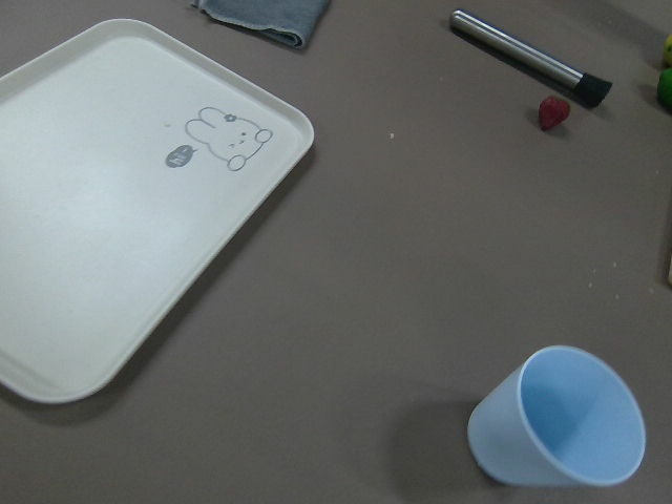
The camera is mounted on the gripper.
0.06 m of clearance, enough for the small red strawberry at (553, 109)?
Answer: yes
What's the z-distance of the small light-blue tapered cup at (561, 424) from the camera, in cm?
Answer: Its depth is about 31.8 cm.
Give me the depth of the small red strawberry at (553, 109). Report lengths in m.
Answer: 0.523 m or so.
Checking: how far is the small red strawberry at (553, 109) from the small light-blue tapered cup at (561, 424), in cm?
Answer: Roughly 34.7 cm.
